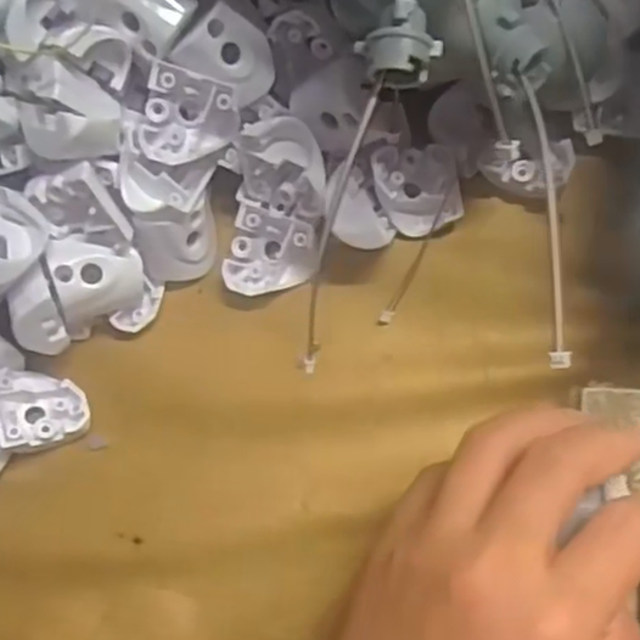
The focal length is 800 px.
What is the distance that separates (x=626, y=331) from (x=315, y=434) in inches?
4.67

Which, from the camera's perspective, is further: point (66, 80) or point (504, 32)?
point (66, 80)

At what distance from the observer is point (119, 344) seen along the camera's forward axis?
31.5 centimetres

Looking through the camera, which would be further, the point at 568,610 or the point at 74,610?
the point at 74,610

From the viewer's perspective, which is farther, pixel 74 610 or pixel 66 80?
pixel 74 610

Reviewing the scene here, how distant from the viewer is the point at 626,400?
25.3 cm

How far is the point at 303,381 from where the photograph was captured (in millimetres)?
298

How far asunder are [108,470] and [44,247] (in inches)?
3.36

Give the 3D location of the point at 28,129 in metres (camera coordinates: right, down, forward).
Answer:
(-0.099, -0.065, 0.281)

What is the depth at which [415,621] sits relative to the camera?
0.662 feet

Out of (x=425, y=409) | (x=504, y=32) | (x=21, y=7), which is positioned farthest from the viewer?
(x=425, y=409)

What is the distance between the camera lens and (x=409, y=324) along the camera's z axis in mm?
295

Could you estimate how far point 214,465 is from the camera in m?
0.297

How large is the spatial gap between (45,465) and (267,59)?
0.563ft

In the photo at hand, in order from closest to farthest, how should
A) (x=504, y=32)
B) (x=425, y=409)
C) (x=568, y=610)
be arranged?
(x=568, y=610) < (x=504, y=32) < (x=425, y=409)

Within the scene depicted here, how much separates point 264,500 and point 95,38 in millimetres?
167

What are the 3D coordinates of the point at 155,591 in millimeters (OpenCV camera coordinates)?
(-60, 100, 294)

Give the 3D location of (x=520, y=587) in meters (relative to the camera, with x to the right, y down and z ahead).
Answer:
(0.049, 0.065, 0.190)

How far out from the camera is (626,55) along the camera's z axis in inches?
11.09

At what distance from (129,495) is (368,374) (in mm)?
100

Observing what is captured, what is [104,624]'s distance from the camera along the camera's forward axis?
296 millimetres

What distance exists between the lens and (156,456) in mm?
303

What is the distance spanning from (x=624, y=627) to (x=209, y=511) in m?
0.148
